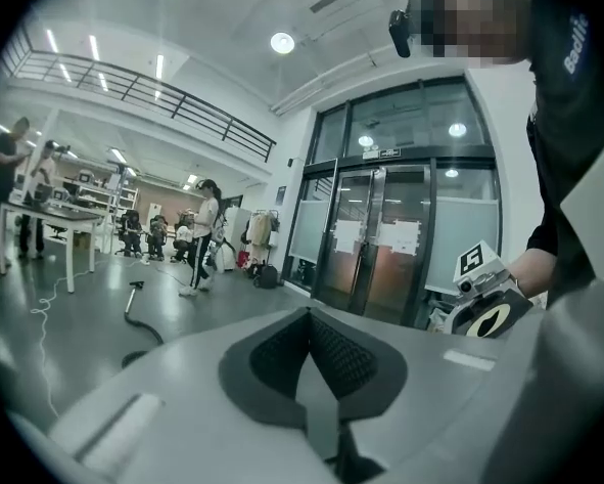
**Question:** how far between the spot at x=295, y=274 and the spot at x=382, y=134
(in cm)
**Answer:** 330.7 cm.

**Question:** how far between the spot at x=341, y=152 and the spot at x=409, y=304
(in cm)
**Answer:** 288.4 cm.

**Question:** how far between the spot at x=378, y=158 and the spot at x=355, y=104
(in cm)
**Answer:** 191.2 cm.

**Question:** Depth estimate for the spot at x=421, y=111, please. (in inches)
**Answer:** 68.1 in.

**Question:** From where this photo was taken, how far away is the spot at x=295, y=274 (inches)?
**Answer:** 130.2 in.

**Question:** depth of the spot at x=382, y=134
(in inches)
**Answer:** 89.0 in.

